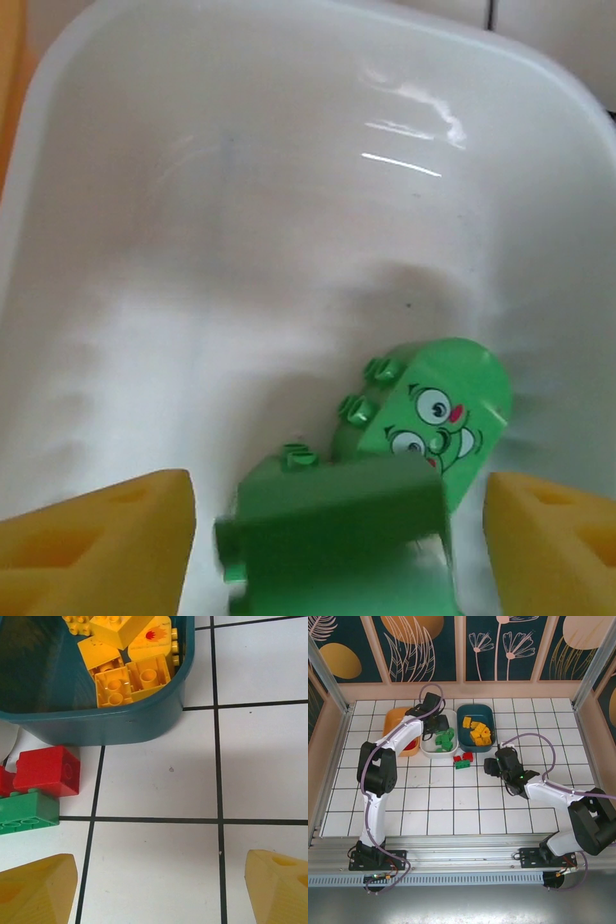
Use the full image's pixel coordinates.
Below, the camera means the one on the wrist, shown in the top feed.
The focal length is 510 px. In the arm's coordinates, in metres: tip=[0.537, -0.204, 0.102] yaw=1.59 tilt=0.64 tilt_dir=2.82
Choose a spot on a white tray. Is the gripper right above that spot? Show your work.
White tray: pixel (244, 231)
Going straight down, the gripper lands at: (285, 450)
Offset right in the picture ≈ -0.013 m
Offset up in the picture ≈ 0.074 m
Picture right, in the arm's axes = (cos(yaw), sin(yaw)) = (cos(1.59), sin(1.59)) = (-0.019, 1.000)
Picture up, in the arm's axes = (-sin(yaw), cos(yaw)) = (-1.000, -0.019)
Move = offset right × picture right + offset up × picture up = -0.013 × (-0.019, 1.000) + 0.074 × (-1.000, -0.019) = (-0.074, -0.014) m
Goal = tip + move = (0.537, -0.204) + (-0.074, -0.014) = (0.463, -0.218) m
Distance to move = √((-0.074)² + (-0.014)²) = 0.075 m
Lined up (within 0.02 m)? 0.075 ≥ 0.02, so no
